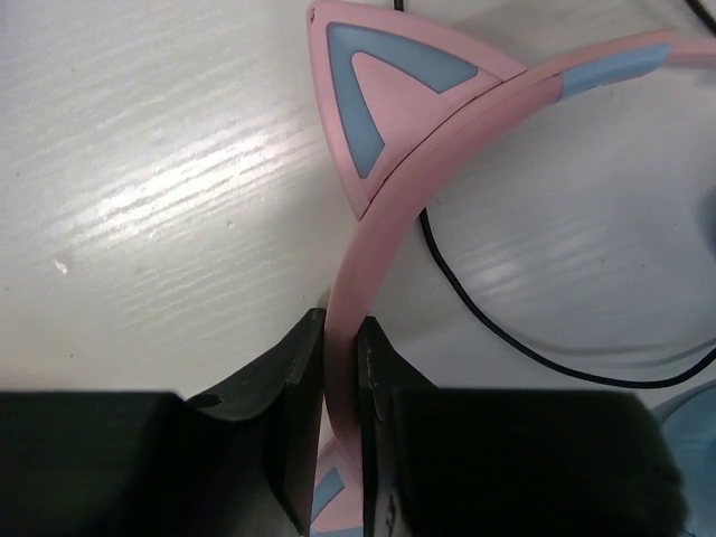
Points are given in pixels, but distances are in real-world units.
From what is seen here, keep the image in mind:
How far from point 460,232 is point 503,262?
1.9cm

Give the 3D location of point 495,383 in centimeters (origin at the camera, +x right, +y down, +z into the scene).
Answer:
(5.0, 4.1, 16.1)

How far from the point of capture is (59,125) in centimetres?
12.7

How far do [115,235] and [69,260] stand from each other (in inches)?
0.71

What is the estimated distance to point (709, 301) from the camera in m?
0.15

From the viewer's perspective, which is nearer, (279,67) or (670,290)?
(279,67)

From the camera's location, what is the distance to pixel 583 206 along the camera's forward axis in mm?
141

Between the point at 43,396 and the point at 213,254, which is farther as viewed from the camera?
the point at 213,254

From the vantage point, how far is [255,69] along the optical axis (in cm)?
12.5

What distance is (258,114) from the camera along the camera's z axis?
0.13 meters

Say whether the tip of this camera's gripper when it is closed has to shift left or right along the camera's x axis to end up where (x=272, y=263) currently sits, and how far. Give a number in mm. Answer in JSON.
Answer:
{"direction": "left", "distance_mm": 22}

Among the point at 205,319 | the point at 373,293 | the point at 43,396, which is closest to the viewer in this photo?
the point at 43,396

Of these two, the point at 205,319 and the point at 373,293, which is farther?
the point at 205,319

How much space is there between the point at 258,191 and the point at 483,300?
0.271ft

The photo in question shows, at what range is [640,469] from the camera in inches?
1.21

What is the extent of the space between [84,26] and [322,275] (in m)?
0.10

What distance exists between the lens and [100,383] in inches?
6.13

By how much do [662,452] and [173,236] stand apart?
137 millimetres

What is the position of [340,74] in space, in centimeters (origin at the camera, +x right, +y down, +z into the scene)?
(-0.4, -4.8, 10.6)

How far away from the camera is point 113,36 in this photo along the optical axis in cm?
12.0

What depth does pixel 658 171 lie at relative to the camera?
0.454ft

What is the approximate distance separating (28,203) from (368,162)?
0.352 feet

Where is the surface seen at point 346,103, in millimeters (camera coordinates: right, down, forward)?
(-3, -41, 107)

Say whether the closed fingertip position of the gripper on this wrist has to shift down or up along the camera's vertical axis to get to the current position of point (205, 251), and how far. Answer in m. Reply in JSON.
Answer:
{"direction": "up", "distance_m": 0.024}

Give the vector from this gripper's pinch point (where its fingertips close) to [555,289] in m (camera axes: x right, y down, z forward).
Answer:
(0.074, -0.011, 0.001)

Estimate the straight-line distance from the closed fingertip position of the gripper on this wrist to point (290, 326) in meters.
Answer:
0.02

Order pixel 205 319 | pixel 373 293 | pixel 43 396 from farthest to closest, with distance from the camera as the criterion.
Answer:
1. pixel 205 319
2. pixel 373 293
3. pixel 43 396
